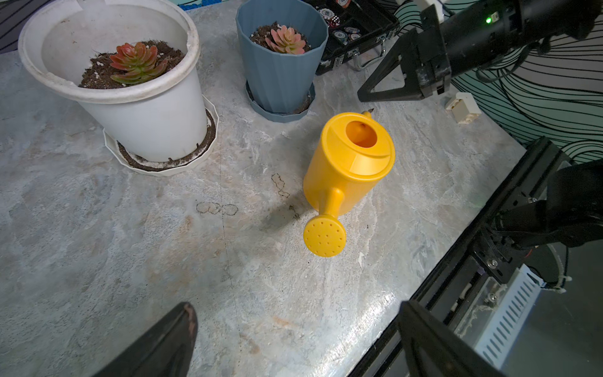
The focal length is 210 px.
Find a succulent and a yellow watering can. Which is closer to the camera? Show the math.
Succulent: pixel (135, 59), depth ≈ 25.6 cm
Yellow watering can: pixel (355, 155), depth ≈ 23.0 cm
Comparison: 23.0 < 25.6
Closer: yellow watering can
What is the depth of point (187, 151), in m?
0.333
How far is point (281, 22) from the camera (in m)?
0.369
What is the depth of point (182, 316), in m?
0.084
